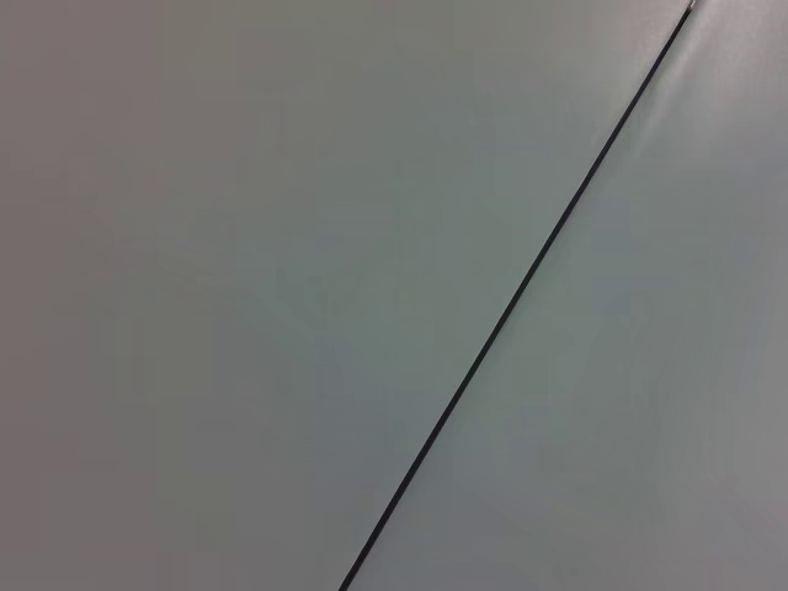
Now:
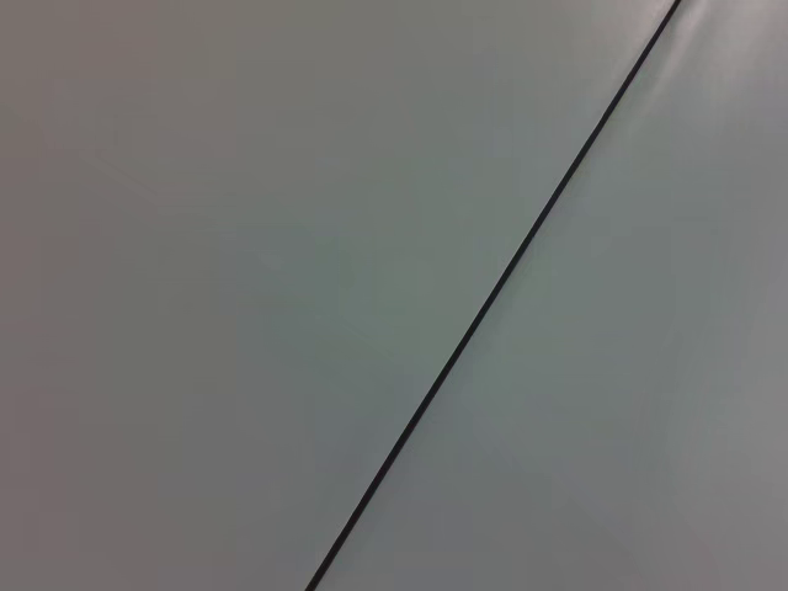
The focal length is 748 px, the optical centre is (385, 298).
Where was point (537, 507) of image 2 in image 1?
[529, 543]
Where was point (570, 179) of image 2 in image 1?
[555, 238]
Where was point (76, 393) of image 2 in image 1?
[114, 446]
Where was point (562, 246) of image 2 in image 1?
[548, 301]
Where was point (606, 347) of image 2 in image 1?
[591, 393]
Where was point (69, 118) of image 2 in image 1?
[105, 199]
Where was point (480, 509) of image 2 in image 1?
[477, 545]
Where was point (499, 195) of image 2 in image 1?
[490, 255]
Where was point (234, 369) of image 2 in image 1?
[253, 421]
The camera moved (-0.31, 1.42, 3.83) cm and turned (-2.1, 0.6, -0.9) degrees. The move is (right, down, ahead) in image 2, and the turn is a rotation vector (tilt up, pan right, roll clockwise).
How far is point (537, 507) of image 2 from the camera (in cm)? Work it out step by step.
Match in image 1: (529, 543)
Lens distortion: small
Without the rotation = (529, 543) rotated by (2.1, -0.6, 0.9) degrees = (516, 515)
Shift in x = 516 − 537 = -21 px
Pixels from centre = 516 − 385 = 131 px
Depth = (focal length × move right − pixels from centre × move ahead) ÷ shift = (748 × (-0.31) − 131 × 3.83) ÷ (-21) = (-231.88 − 501.73) ÷ (-21) = -733.61 ÷ (-21) = 34.9 cm
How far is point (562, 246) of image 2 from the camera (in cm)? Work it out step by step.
Match in image 1: (548, 301)
Lens distortion: small
Without the rotation = (548, 301) rotated by (2.1, -0.6, 0.9) degrees = (540, 276)
Shift in y = 276 − 246 = 30 px
Pixels from centre = 276 − 298 = -22 px
Depth = (focal length × move down − pixels from centre × move ahead) ÷ shift = (748 × 1.42 − (-22) × 3.83) ÷ 30 = (1062.16 − (-84.26)) ÷ 30 = 1146.42 ÷ 30 = 38.2 cm
